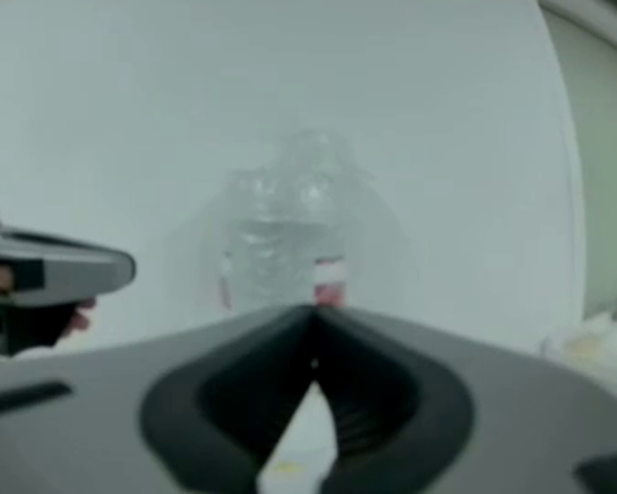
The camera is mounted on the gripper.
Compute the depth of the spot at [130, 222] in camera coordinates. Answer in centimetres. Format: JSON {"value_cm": 66.7}
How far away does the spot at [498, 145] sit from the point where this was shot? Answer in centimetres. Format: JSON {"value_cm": 75.9}
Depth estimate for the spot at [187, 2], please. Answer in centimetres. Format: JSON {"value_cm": 61.7}
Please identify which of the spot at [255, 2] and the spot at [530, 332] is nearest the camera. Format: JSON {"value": "spot at [255, 2]"}
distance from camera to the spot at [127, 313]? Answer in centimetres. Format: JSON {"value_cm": 68.6}
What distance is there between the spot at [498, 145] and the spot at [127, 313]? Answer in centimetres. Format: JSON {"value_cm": 122.8}
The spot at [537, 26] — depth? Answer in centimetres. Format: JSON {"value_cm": 75.4}
